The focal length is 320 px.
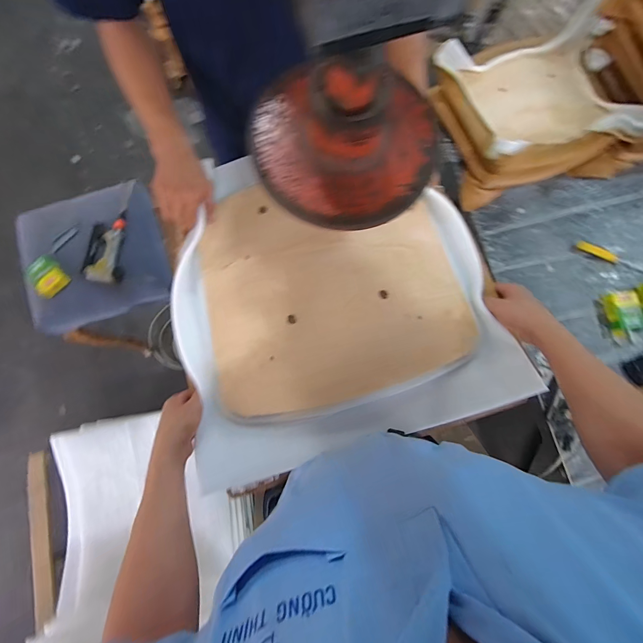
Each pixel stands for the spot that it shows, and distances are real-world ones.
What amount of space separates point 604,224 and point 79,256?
172.9cm

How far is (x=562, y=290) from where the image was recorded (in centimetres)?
99.8

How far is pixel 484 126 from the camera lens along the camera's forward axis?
3.207 feet

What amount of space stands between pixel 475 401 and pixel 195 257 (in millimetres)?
569

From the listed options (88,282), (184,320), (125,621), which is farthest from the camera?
(88,282)

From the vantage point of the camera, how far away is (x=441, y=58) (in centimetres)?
98.6

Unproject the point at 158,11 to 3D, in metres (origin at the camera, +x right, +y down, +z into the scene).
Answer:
(-0.262, -0.496, 0.510)

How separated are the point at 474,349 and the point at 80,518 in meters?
1.470

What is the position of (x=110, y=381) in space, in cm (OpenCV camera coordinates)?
(-110.2, 31.5, 166.3)

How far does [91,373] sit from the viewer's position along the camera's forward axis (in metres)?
1.659

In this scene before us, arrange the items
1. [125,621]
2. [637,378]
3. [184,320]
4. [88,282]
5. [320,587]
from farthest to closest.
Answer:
[88,282] → [637,378] → [184,320] → [125,621] → [320,587]

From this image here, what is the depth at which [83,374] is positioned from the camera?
1655 mm

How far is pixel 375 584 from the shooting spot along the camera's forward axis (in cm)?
20.4

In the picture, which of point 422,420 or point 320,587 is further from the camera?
point 422,420

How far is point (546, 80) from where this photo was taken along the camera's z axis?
100.3 centimetres

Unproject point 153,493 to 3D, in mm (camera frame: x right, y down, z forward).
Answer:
(-229, 235, 434)

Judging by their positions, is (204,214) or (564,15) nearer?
(204,214)

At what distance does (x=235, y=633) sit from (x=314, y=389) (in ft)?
1.153

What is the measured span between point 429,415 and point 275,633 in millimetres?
448

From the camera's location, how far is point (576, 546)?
0.205 m

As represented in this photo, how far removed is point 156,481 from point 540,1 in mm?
2484

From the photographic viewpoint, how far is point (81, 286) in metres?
1.063
